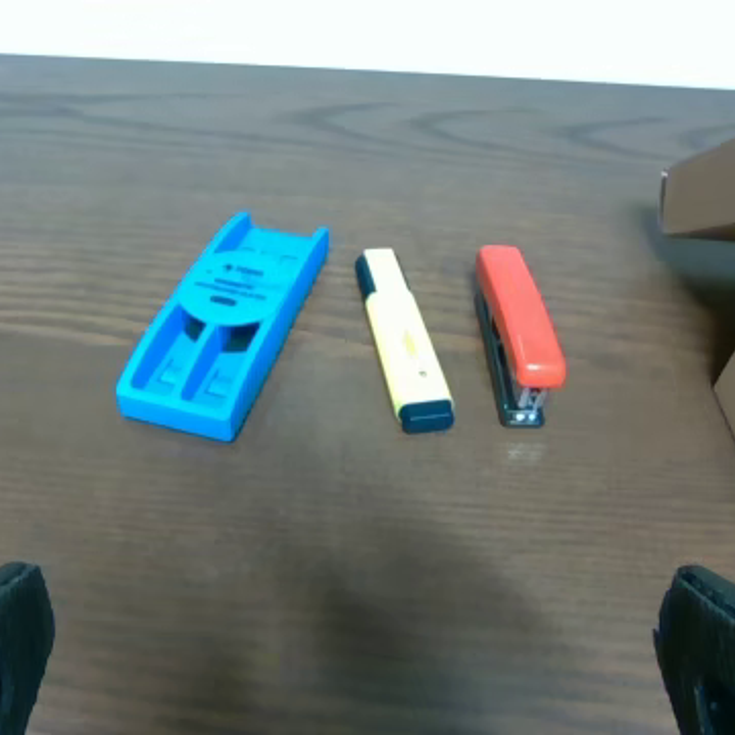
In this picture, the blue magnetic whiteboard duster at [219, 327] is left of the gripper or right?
Left
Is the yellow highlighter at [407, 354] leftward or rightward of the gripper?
Right
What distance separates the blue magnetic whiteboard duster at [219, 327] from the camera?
29.7 centimetres
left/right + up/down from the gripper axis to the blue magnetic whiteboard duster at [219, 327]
5.8 centimetres to the left; 4.2 centimetres down
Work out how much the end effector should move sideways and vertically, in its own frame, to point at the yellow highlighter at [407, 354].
2.6 centimetres to the right; 5.6 centimetres down
